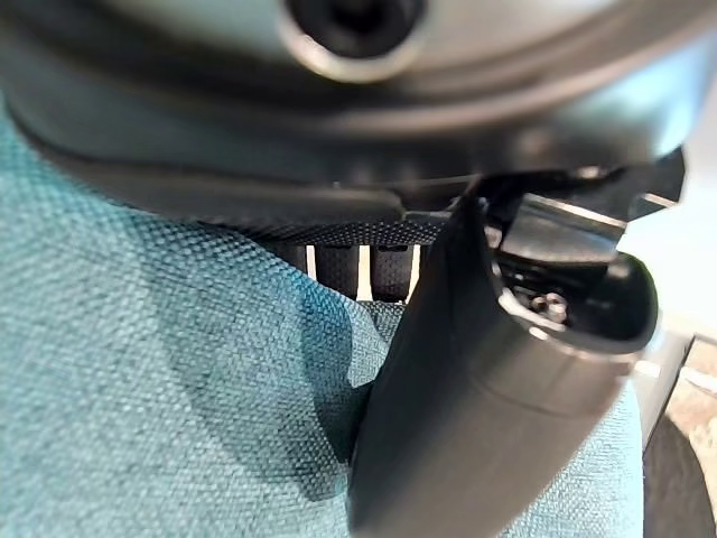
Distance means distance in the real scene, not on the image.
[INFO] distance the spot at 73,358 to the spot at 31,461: 20 millimetres
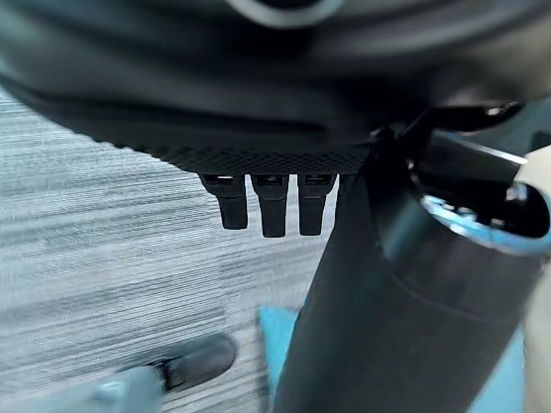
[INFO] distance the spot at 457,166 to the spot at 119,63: 74 millimetres
